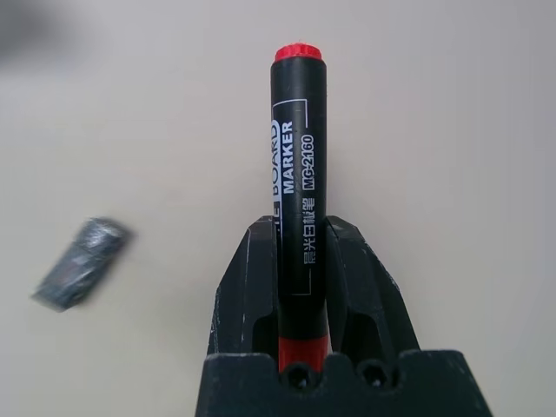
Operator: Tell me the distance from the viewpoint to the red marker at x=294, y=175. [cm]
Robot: Estimated at 11.2 cm.
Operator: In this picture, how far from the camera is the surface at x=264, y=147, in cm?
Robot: The camera is 20.2 cm from the surface at x=264, y=147.
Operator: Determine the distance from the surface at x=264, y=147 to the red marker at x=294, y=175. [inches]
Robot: 3.7 in
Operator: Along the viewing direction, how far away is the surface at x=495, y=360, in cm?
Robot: Around 22.3 cm.
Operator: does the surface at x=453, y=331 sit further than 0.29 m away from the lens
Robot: no
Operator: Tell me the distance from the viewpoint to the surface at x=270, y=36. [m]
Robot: 0.213 m, roughly.
